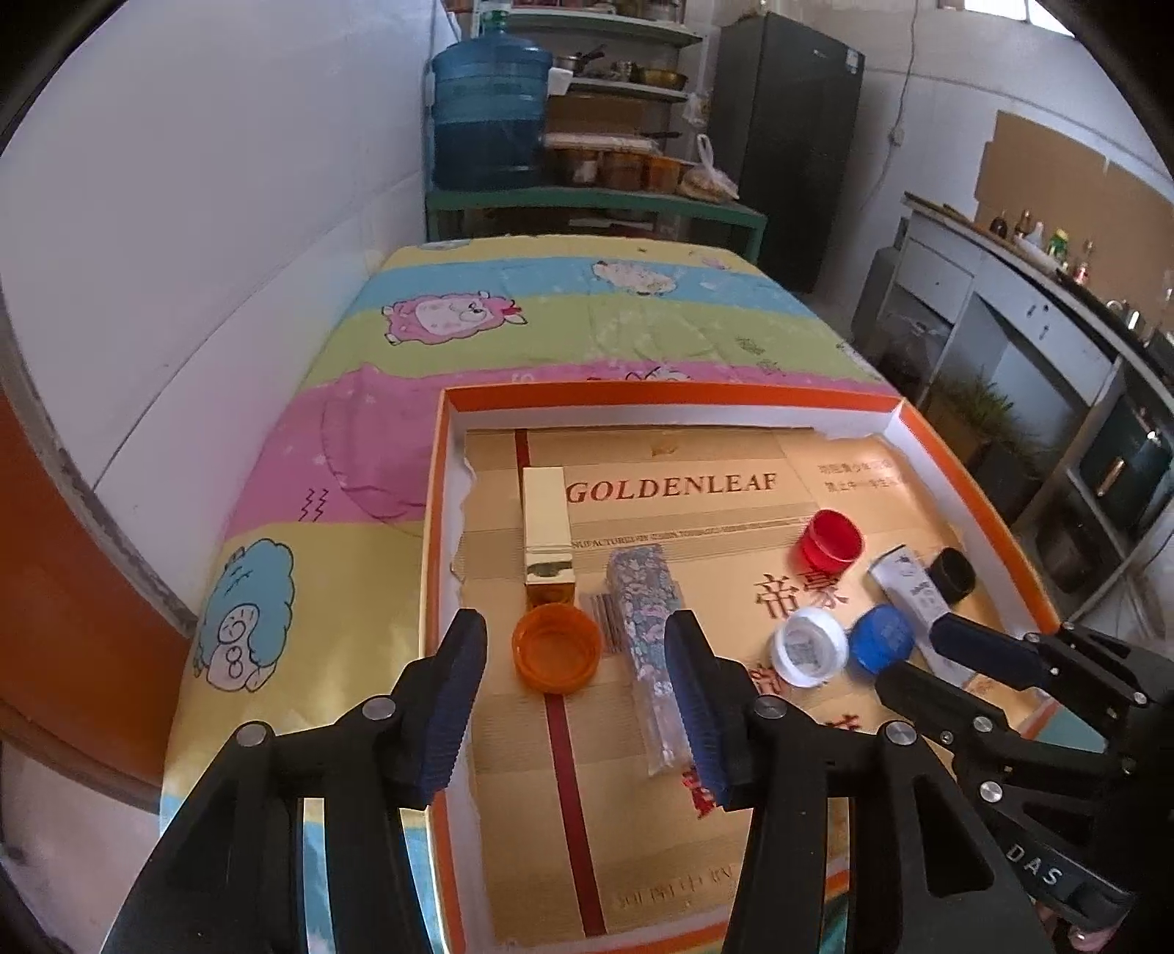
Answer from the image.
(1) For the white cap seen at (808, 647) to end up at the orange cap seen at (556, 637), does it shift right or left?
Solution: left
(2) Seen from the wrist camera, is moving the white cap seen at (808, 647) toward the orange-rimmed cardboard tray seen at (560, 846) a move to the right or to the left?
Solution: left
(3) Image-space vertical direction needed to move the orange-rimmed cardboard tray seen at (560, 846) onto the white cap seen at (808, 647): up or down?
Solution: up
